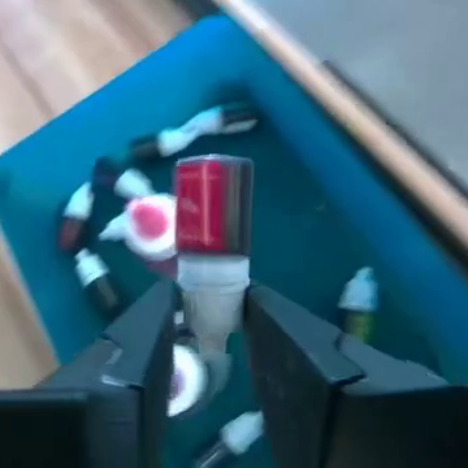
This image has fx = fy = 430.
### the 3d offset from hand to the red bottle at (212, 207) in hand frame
Left 3 mm / up 28 mm / back 5 mm

